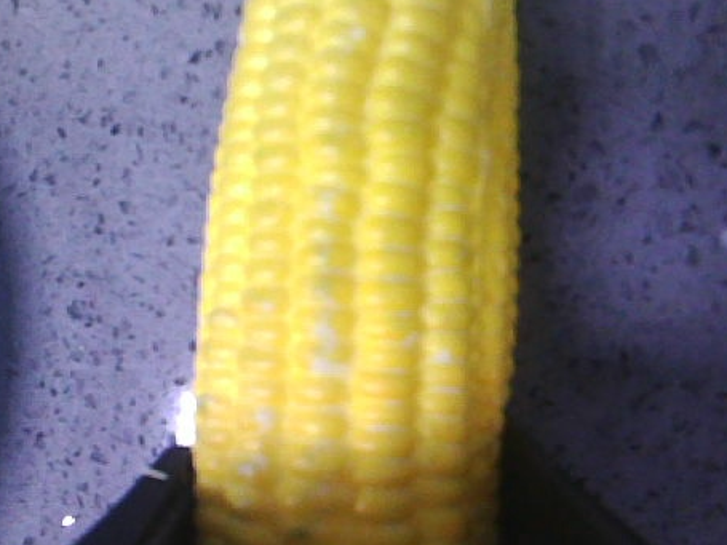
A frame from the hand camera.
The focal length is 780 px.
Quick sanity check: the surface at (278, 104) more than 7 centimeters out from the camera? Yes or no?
Yes.
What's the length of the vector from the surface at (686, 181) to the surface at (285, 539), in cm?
Roughly 8.8 centimeters.
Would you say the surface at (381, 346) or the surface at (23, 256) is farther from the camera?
The surface at (23, 256).
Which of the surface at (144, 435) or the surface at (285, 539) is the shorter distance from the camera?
The surface at (285, 539).
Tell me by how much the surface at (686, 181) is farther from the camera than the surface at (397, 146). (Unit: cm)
Roughly 3.3 centimeters.
